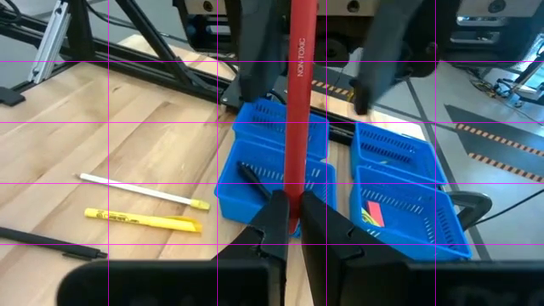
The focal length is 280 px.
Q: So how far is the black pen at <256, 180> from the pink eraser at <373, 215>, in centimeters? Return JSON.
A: {"estimate_cm": 18.8}
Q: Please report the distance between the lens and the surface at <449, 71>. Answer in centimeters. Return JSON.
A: {"estimate_cm": 404.0}
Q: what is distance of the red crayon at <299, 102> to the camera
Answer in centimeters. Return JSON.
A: {"estimate_cm": 9.2}
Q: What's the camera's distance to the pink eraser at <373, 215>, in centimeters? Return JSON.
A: {"estimate_cm": 42.2}
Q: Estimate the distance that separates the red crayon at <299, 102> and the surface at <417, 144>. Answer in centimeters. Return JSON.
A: {"estimate_cm": 51.7}
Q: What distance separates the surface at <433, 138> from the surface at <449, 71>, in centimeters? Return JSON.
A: {"estimate_cm": 224.5}
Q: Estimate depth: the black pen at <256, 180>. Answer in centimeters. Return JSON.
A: {"estimate_cm": 40.4}
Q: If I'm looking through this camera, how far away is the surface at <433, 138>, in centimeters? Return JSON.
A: {"estimate_cm": 246.2}
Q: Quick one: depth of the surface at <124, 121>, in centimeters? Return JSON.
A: {"estimate_cm": 45.6}
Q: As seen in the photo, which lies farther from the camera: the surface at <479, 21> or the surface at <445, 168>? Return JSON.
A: {"estimate": "surface at <445, 168>"}
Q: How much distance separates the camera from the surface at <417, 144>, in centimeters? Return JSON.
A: {"estimate_cm": 52.9}
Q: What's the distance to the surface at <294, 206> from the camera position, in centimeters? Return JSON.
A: {"estimate_cm": 10.1}
